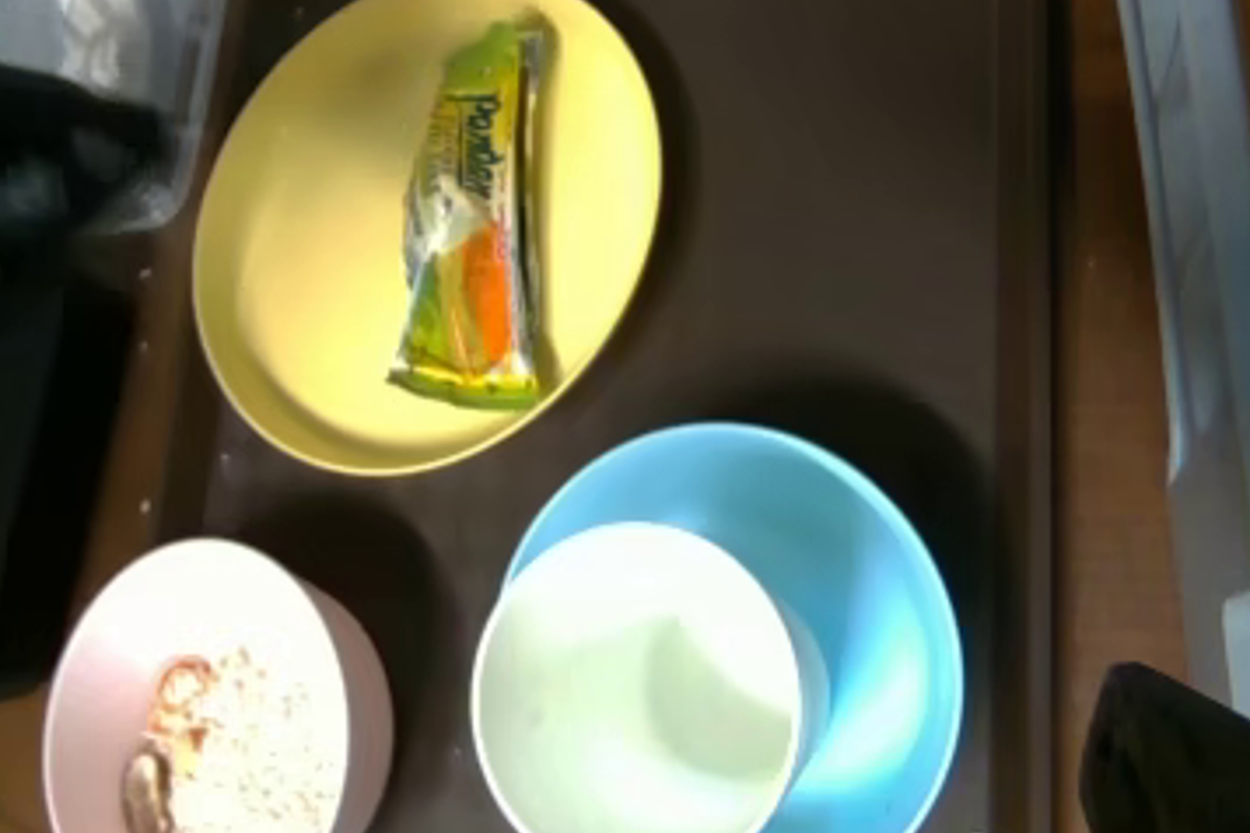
Query: Looking at a transparency of this image from the side where it reads correctly, is the yellow plate at (x=295, y=260) to the right or left? Answer in JSON.
Result: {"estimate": "left"}
Query: To retreat from the white bowl at (x=204, y=600), should a gripper at the image's centre head left or right in the picture? Answer in JSON.
Result: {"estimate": "right"}
